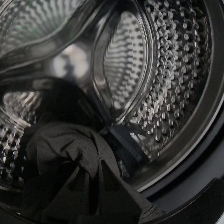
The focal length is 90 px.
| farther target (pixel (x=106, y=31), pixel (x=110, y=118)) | Pixel (x=110, y=118). |
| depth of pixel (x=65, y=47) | 13 cm. |
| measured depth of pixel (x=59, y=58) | 14 cm. |
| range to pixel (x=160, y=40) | 20 cm. |
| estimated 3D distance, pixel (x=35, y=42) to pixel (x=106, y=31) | 15 cm. |
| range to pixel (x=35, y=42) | 10 cm. |
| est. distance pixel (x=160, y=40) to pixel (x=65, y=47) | 25 cm. |
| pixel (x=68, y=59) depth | 15 cm. |
